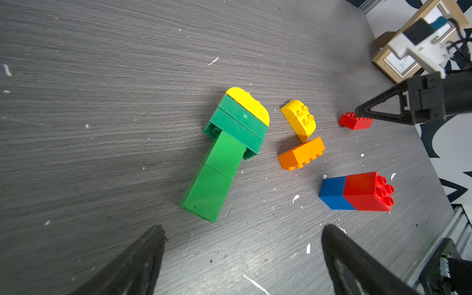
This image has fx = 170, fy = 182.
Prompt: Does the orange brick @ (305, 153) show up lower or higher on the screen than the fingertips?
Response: higher

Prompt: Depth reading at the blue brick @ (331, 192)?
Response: 23.7 cm

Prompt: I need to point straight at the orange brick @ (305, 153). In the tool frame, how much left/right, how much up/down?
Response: right by 8.6 cm, then down by 2.2 cm

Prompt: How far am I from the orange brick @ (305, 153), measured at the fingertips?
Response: 15.3 cm

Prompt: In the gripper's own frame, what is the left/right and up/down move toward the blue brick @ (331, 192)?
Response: right by 13.1 cm, then down by 7.9 cm

